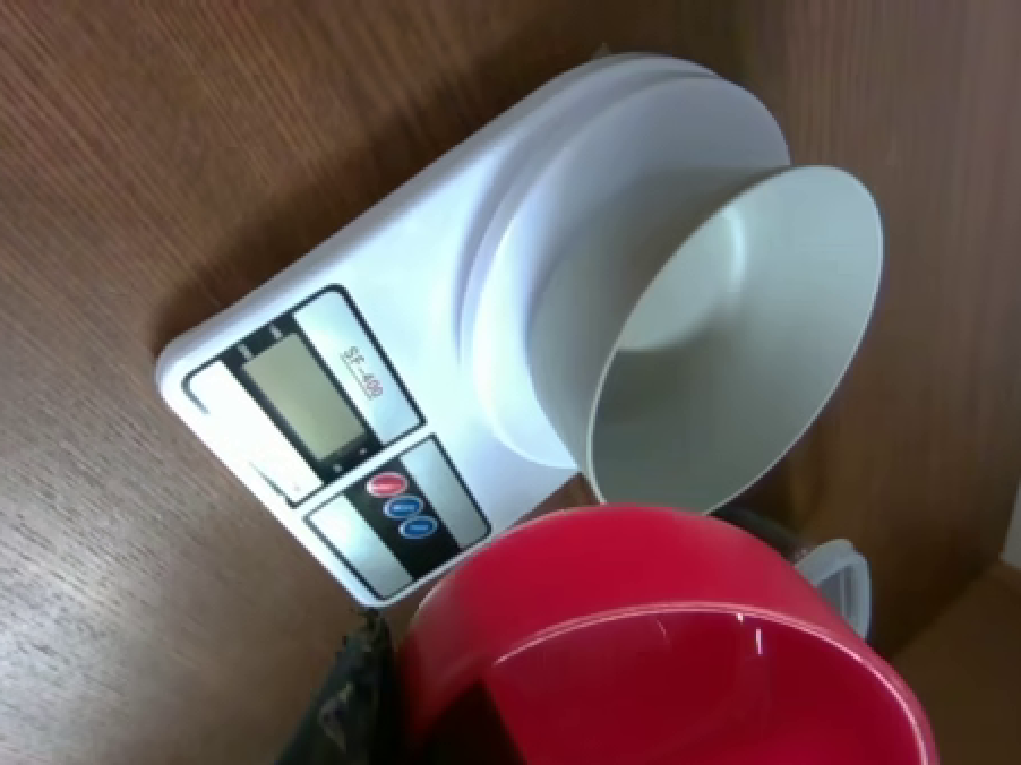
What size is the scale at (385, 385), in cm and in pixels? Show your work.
True span ≈ 21.4 cm
Edges: (255, 494), (779, 134)
Span in the image = √((779 - 255)² + (494 - 134)²) = 636 px
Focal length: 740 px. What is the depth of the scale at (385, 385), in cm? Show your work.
Distance from the camera = focal length · true span / span in the image = 740 · 21.4 / 636 = 24.9 cm
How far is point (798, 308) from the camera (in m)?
0.255
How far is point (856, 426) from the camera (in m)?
0.483
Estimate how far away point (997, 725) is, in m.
0.784
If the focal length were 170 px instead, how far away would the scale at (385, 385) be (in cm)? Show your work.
Distance from the camera = focal length · true span / span in the image = 170 · 21.4 / 636 = 5.7 cm
